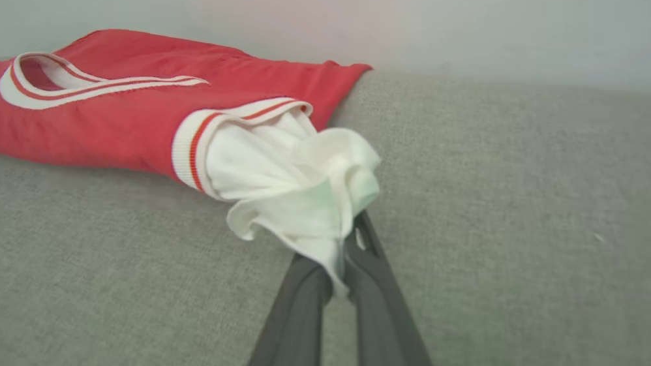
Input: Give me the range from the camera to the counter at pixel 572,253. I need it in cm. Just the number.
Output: 13.6
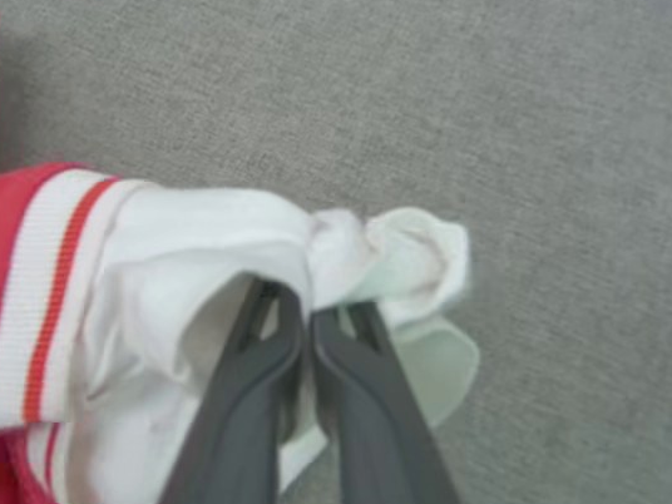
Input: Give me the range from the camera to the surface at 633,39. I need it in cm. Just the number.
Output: 20.2
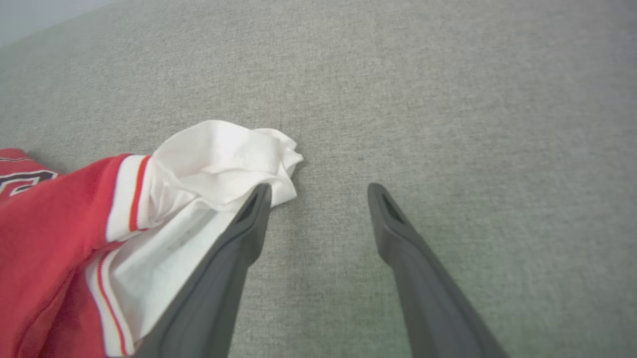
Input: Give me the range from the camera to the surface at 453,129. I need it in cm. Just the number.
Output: 12.9
